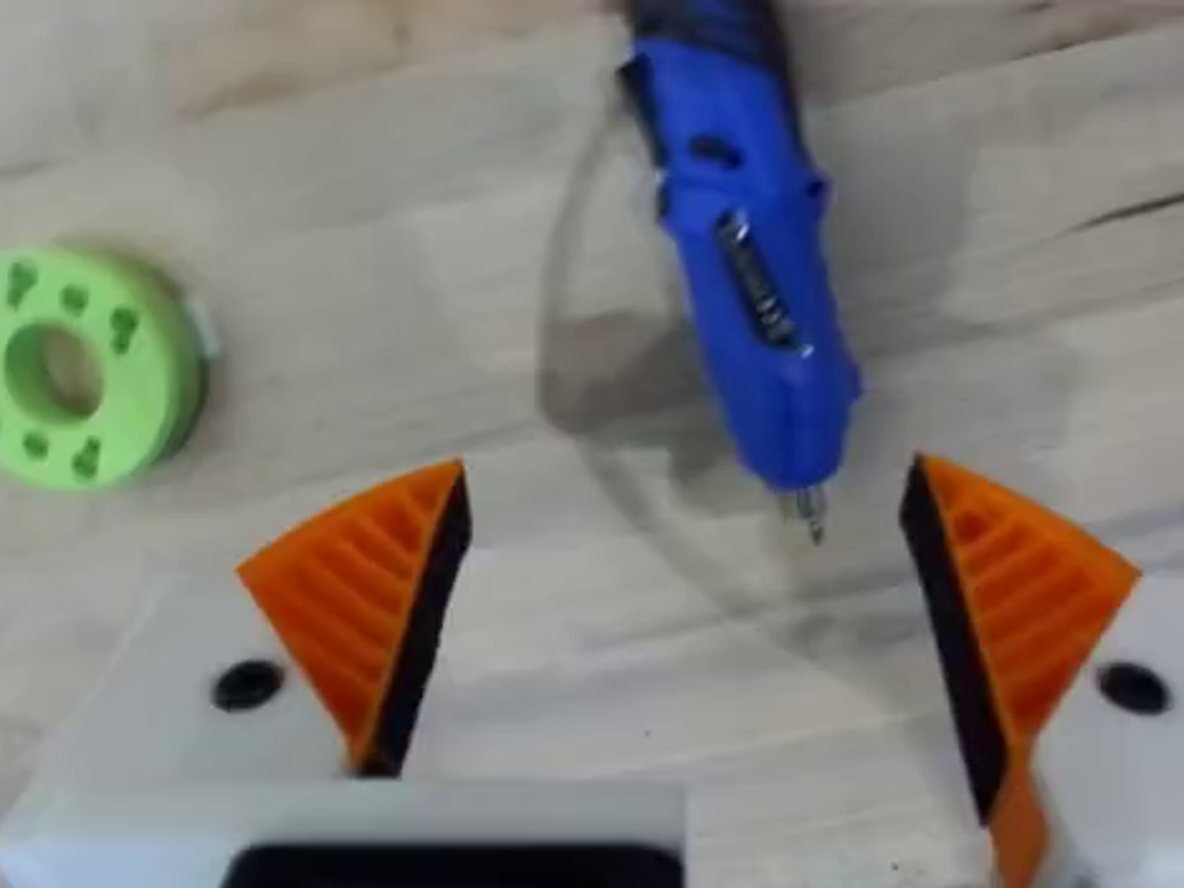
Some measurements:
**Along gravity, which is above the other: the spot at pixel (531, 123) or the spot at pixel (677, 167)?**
The spot at pixel (677, 167).

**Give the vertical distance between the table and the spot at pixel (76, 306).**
Approx. 1.6 cm.

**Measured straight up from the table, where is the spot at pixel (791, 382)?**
Approx. 4.4 cm.

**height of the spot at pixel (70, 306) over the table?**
Approx. 1.8 cm.

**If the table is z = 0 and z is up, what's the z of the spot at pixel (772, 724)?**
Approx. 0.0 cm.

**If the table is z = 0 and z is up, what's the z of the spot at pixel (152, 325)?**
Approx. 2.1 cm.

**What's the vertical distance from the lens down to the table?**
Approx. 34.1 cm.

